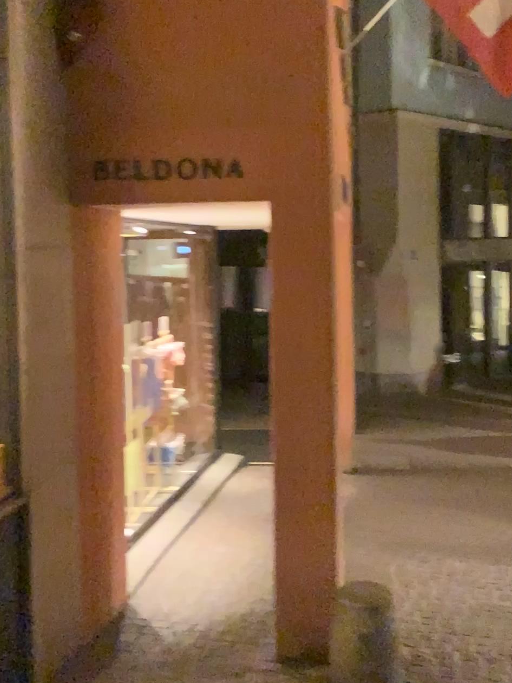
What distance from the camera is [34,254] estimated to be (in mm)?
3619

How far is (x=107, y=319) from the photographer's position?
4.23 meters

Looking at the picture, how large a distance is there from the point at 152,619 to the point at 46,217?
7.04ft

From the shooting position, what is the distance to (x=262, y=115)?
3.88 meters

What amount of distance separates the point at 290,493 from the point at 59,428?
1.12 meters

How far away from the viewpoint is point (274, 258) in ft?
13.3

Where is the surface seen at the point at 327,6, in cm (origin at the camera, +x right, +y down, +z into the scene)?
(32, -150, 377)

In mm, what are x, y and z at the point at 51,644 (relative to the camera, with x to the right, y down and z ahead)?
(-862, 1270, 3816)

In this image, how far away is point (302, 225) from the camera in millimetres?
3926

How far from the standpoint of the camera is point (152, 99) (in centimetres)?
393

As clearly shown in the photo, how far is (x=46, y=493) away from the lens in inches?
148

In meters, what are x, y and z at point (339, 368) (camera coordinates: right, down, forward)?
(0.38, 0.12, 3.99)

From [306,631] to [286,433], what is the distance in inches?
36.2

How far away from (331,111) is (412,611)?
2695 mm

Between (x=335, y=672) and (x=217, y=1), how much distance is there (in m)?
3.01

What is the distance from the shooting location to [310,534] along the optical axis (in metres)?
4.09

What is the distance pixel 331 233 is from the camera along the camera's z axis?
386 centimetres

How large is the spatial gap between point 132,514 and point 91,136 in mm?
2228
